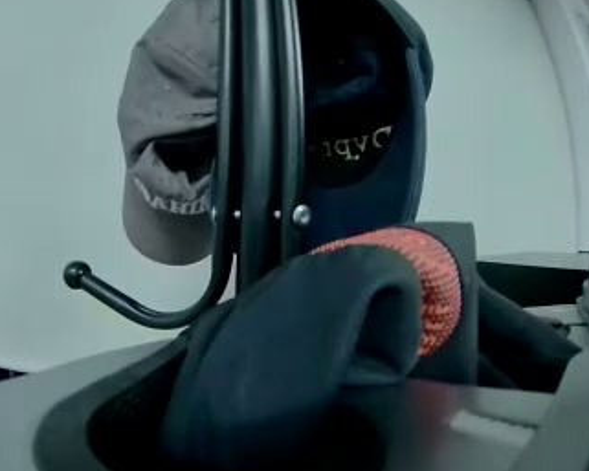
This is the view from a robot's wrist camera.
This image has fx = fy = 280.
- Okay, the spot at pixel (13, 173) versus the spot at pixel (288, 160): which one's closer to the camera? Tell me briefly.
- I'd say the spot at pixel (288, 160).
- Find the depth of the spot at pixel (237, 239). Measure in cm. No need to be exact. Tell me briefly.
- The depth is 16 centimetres.
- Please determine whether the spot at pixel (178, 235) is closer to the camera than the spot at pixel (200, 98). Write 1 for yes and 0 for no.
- 0
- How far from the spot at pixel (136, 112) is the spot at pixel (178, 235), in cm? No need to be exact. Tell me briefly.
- About 11 centimetres, straight-line.
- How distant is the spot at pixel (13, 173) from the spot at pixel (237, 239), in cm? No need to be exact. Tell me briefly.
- I get 52 centimetres.
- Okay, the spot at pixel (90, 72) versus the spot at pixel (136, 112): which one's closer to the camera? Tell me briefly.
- It looks like the spot at pixel (136, 112) is nearer.
